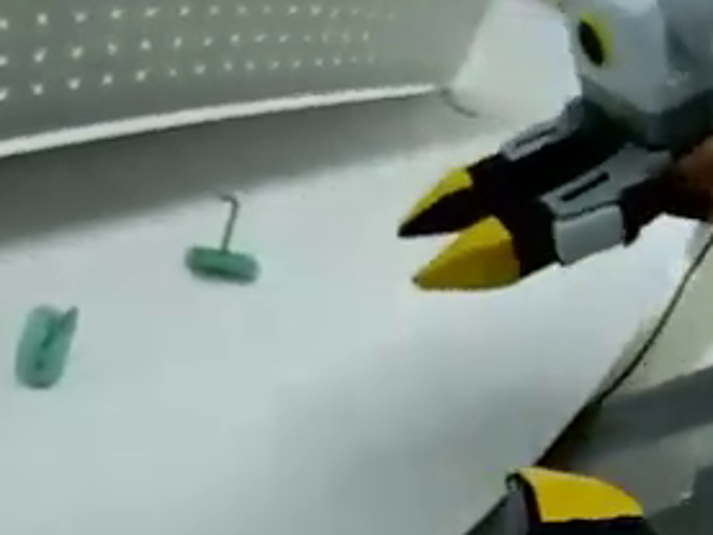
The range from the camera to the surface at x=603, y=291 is 0.51 m.
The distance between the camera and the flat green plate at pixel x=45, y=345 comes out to 0.23 m.
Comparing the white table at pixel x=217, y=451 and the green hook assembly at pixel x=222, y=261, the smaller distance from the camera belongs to the white table.
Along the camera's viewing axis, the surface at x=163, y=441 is 0.24 m out.
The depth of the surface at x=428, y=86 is 0.65 m.
